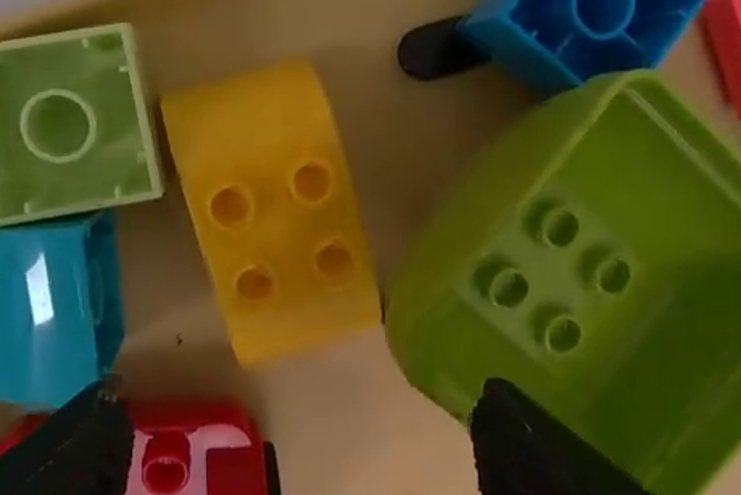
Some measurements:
the yellow block located at <279, 212> aperture needed (inches) ... 1.3
real distance the yellow block located at <279, 212> to the pale green block located at <57, 123> (inches) ... 1.8
the yellow block located at <279, 212> max extent (inches) ... 2.3
depth of the pale green block located at <57, 123> (inches) ... 4.7
